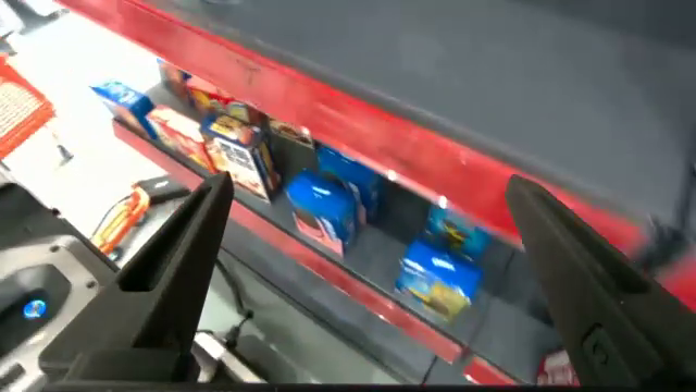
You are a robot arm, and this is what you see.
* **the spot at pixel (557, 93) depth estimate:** 22.1 centimeters
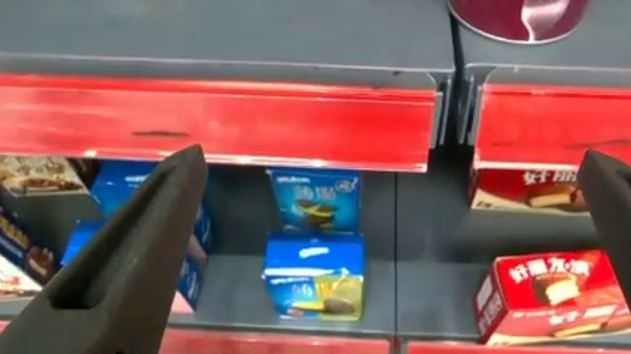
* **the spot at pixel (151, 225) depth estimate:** 9.4 centimeters
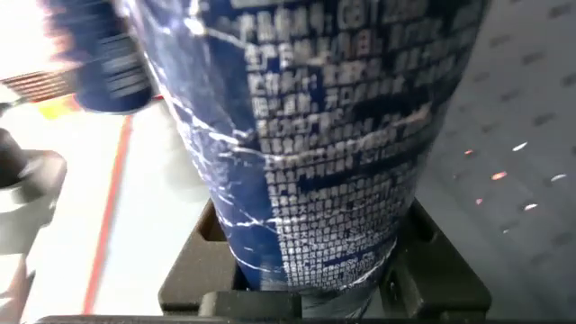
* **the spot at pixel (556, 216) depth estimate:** 16.9 centimeters
